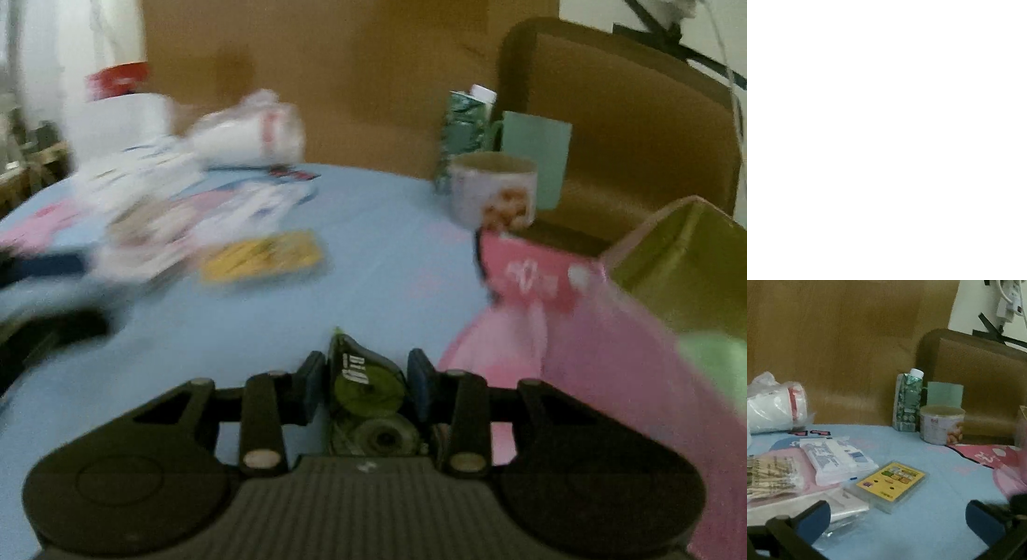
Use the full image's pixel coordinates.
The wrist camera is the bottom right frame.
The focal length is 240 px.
How far back from the lens is the green carton located at x=908, y=403?
Answer:
Approx. 48.0cm
Please tell me whether the spot at x=1021, y=332 or the mint cup located at x=944, y=395 is farther from the camera.
Answer:
The spot at x=1021, y=332
nearer the camera? the round tub located at x=941, y=424 or the spot at x=869, y=528
Answer:
The spot at x=869, y=528
Which is farther out, the yellow card case located at x=891, y=482 or the spot at x=882, y=303?
Answer:
The spot at x=882, y=303
